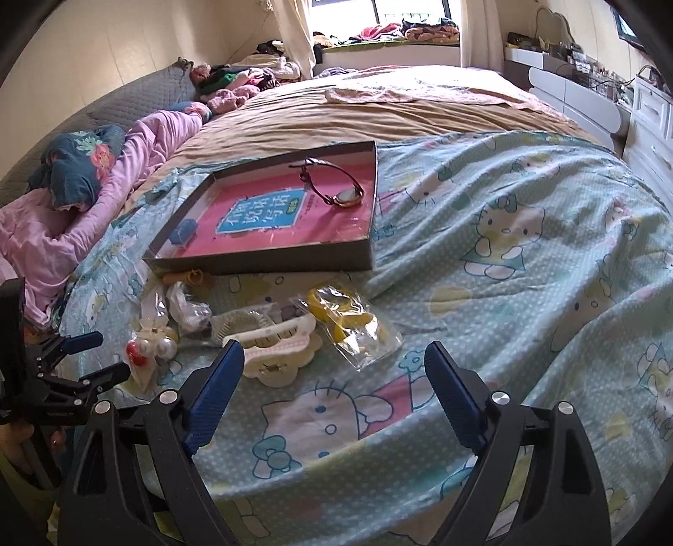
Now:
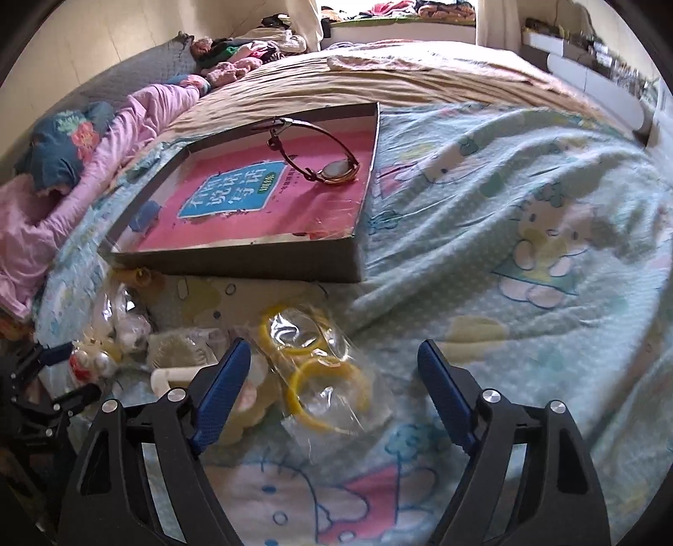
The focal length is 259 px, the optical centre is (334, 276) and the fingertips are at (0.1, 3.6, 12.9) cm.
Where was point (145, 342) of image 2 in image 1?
[208, 322]
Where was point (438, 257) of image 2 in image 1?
[422, 250]
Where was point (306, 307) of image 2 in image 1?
[337, 285]
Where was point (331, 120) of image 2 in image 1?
[338, 155]
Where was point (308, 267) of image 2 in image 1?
[335, 262]
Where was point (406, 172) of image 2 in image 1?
[398, 196]
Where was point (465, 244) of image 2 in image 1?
[439, 242]
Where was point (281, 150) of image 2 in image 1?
[310, 183]
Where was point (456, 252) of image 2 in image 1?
[433, 247]
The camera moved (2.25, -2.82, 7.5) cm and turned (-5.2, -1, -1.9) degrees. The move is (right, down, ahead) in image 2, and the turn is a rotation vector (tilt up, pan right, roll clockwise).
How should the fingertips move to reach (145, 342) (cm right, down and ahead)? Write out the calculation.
Match in image 1: (208, 322)
Lens distortion: too large to triangulate
Depth ≈ 14.6 cm
Right of the camera ≈ -13.7 cm
Down from the camera ≈ 4.8 cm
From the fingertips = (right, down, depth) - fingertips = (-13.7, 4.8, 14.6) - (0.1, 3.6, 12.9) = (-13.8, 1.2, 1.7) cm
Between the fingers? no
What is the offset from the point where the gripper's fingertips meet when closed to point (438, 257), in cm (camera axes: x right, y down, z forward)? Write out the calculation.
Match in image 1: (422, 250)
Lens distortion: small
With the camera's turn undone = (422, 250) rotated by (5.2, 1, 1.9) degrees = (429, 229)
Disparity in y = 229 - 257 = -28 px
Pixels from centre = 229 - 276 = -47 px
Depth = (focal length · move down - pixels from centre · move ahead) / disparity = (259 · (-2.82) - (-47) · 7.5) / (-28) = (-730.38 - (-352.5)) / (-28) = -377.88 / (-28) = 13.5 cm
Right of the camera ≈ 5.8 cm
Down from the camera ≈ -1.1 cm
From the fingertips = (right, down, depth) - fingertips = (5.8, -1.1, 13.5) - (0.1, 3.6, 12.9) = (5.7, -4.7, 0.6) cm
Between the fingers? no
